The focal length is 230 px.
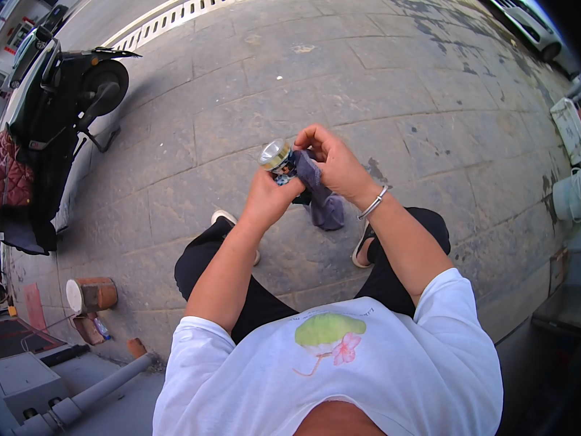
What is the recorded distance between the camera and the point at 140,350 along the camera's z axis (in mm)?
760

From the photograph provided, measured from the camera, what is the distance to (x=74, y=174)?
99.4 centimetres

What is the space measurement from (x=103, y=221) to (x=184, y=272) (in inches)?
38.90

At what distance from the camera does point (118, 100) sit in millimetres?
882

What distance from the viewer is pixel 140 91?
3.401 feet

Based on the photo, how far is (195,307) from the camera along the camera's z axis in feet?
0.994

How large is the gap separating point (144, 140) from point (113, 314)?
3.176 ft

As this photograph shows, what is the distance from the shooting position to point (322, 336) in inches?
11.28

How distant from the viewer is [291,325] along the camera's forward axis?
0.330 meters

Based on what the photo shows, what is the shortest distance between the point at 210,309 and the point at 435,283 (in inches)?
13.29

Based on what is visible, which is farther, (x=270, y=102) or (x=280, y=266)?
(x=270, y=102)

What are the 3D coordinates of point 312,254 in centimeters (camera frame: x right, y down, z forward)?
(7.9, 13.2, 80.8)

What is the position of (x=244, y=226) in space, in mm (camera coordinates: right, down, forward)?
(-62, 11, 300)

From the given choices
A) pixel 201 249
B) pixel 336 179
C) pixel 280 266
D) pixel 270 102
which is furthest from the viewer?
pixel 270 102

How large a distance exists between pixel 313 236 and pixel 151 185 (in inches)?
30.93

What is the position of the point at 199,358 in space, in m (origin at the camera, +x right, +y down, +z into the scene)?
(-0.109, 0.175, 0.221)

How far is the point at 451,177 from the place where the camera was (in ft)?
2.575

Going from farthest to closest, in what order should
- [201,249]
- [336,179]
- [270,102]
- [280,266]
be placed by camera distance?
[270,102]
[280,266]
[201,249]
[336,179]

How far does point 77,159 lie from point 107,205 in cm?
61.4

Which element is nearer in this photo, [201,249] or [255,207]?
[255,207]

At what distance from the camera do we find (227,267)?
1.000ft

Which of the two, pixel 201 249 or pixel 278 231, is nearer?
pixel 201 249

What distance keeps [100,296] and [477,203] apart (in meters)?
1.805
